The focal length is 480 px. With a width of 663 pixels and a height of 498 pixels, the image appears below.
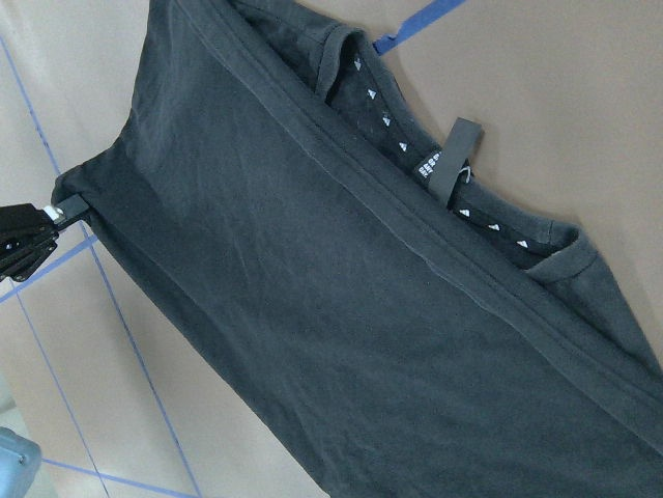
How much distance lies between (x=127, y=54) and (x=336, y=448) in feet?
1.41

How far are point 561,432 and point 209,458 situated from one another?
472 mm

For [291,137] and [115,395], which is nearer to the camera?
[291,137]

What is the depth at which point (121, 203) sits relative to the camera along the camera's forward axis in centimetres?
52.5

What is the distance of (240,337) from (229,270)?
0.07 metres

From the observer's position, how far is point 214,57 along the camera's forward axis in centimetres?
38.1

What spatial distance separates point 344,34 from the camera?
1.000ft

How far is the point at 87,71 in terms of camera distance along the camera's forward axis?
52.4 centimetres

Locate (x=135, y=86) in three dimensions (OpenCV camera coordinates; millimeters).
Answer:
(-194, -158, 470)

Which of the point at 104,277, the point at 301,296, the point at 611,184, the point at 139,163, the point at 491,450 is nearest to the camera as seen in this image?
the point at 611,184

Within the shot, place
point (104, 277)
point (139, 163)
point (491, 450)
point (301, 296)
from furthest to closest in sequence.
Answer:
point (104, 277) → point (139, 163) → point (301, 296) → point (491, 450)

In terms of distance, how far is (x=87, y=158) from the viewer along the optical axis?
0.58 m

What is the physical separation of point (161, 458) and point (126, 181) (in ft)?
1.45

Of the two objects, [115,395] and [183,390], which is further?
[115,395]

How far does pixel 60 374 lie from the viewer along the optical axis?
35.62 inches

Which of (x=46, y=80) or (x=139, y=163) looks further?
(x=46, y=80)

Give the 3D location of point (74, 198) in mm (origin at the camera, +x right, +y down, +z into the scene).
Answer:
(-292, -55, 541)

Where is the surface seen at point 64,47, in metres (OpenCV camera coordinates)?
(-0.302, -0.226, 0.538)

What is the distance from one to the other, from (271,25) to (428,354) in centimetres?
26.1

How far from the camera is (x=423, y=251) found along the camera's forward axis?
0.31 m

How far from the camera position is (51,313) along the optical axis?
0.83 meters

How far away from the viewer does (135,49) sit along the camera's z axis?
0.46m

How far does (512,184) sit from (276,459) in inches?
15.85
